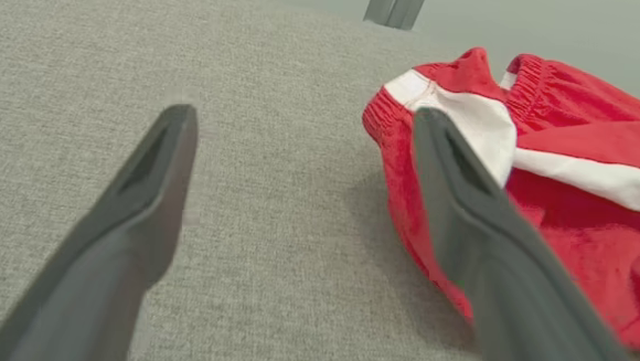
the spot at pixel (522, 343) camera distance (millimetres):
68
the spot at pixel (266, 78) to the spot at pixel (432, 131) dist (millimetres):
235
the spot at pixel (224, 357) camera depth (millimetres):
197
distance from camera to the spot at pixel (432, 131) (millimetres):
97
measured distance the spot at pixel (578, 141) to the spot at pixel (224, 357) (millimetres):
183
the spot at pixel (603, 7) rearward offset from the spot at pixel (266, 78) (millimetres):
440
